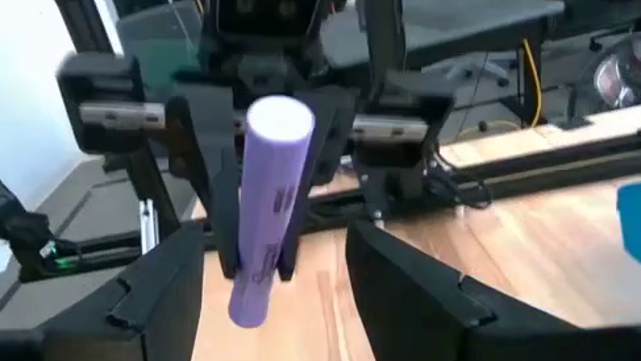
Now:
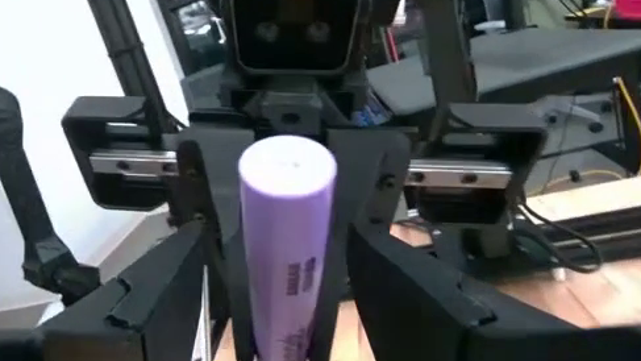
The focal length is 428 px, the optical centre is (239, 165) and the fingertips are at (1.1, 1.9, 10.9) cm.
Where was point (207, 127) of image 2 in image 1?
[191, 84]
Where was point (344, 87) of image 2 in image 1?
[304, 55]
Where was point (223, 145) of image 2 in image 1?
[207, 100]
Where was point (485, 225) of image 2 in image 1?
[404, 169]
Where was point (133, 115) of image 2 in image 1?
[123, 72]
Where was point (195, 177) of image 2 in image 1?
[180, 127]
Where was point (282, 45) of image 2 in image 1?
[255, 16]
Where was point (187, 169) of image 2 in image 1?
[174, 120]
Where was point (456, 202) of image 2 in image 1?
[385, 150]
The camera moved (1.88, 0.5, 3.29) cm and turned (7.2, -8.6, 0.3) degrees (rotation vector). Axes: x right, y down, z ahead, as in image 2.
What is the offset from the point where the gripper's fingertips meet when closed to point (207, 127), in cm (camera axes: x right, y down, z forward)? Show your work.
Same point in image 1: (191, 84)
Lens distortion: small
With the camera's turn undone = (191, 84) rotated by (-7.2, 8.6, -0.3) degrees = (256, 139)
Parallax in x = 256 - 207 = 49 px
Pixels from centre = 256 - 239 = 17 px
Depth = (focal length · move right - pixels from centre · move ahead) / parallax = (428 · 1.88 - 17 · 3.29) / 49 = (804.64 - 55.93) / 49 = 748.71 / 49 = 15.3 cm
Right of the camera = (x - centre x) · depth / focal length = (207 - 239) · 15.3 / 428 = -1.1 cm
Down from the camera = (y - centre y) · depth / focal length = (127 - 165) · 15.3 / 428 = -1.4 cm
Offset = (right, down, depth) - fingertips = (-1.1, -1.4, 15.3) - (1.1, 1.9, 10.9) = (-2.2, -3.3, 4.4) cm
Between the fingers? no
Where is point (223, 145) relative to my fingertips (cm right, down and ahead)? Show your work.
Same point in image 1: (207, 100)
Lens distortion: small
With the camera's turn undone = (207, 100) rotated by (-7.2, 8.6, -0.3) degrees = (271, 154)
Parallax in x = 271 - 223 = 48 px
Pixels from centre = 271 - 239 = 32 px
Depth = (focal length · move right - pixels from centre · move ahead) / parallax = (428 · 1.88 - 32 · 3.29) / 48 = (804.64 - 105.28) / 48 = 699.36 / 48 = 14.6 cm
Right of the camera = (x - centre x) · depth / focal length = (223 - 239) · 14.6 / 428 = -0.5 cm
Down from the camera = (y - centre y) · depth / focal length = (145 - 165) · 14.6 / 428 = -0.7 cm
Offset = (right, down, depth) - fingertips = (-0.5, -0.7, 14.6) - (1.1, 1.9, 10.9) = (-1.6, -2.6, 3.7) cm
Between the fingers? no
